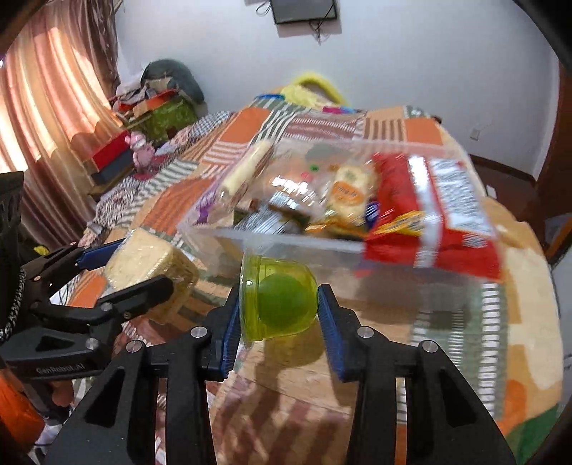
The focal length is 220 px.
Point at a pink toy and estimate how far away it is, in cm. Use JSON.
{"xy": [141, 154], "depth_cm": 89.4}
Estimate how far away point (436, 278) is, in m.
0.113
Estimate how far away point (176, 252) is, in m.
0.126
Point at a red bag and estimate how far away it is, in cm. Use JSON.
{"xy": [440, 211], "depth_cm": 10.1}
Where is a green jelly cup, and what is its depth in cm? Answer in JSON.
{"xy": [279, 297], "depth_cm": 8.9}
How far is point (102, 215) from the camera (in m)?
0.652
